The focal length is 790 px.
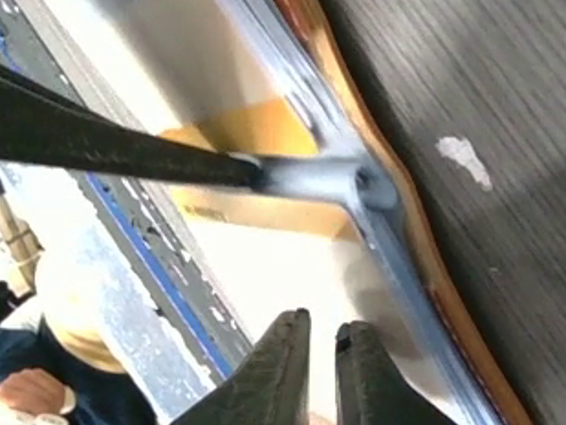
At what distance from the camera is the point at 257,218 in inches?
6.66

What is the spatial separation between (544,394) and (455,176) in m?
0.040

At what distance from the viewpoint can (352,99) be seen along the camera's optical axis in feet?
0.392

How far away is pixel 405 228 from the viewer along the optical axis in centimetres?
12.5

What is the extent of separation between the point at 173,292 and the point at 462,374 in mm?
231

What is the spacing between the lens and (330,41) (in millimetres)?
118

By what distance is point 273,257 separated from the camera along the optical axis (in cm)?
17.6

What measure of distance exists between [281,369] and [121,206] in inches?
9.63

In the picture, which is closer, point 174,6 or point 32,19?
point 174,6

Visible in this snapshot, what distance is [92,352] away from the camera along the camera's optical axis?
0.933 metres

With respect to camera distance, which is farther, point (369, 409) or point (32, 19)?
point (32, 19)

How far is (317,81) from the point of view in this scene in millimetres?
121

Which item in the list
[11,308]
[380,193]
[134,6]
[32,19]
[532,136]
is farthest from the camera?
[11,308]

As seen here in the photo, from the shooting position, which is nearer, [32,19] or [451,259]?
[451,259]

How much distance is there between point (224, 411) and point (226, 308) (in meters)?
0.194

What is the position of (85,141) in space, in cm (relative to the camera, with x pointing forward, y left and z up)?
(14.0, 3.4, 1.2)

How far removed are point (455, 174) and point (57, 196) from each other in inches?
15.60

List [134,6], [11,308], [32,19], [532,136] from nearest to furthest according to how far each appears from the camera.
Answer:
[532,136]
[134,6]
[32,19]
[11,308]

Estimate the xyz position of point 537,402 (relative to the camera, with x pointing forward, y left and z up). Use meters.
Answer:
(0.129, -0.043, -0.032)

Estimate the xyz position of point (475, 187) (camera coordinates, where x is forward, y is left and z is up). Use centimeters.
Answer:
(11.0, -2.7, 0.3)

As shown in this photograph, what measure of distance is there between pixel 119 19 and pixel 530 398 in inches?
4.46

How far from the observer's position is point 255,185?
160 mm

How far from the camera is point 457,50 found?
97 mm
